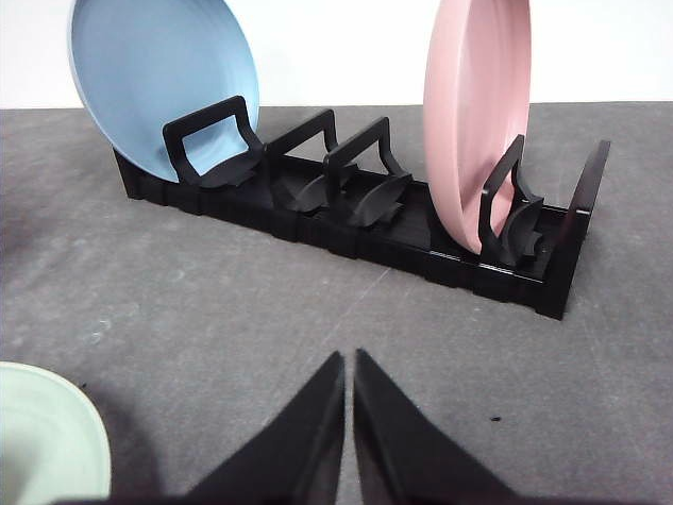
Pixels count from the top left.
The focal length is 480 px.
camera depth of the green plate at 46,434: 0.242 m
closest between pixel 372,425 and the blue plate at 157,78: pixel 372,425
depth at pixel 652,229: 0.390 m
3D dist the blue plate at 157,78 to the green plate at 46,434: 0.328 m
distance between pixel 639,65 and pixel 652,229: 0.371 m
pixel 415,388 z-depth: 0.265 m
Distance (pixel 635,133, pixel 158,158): 0.531 m
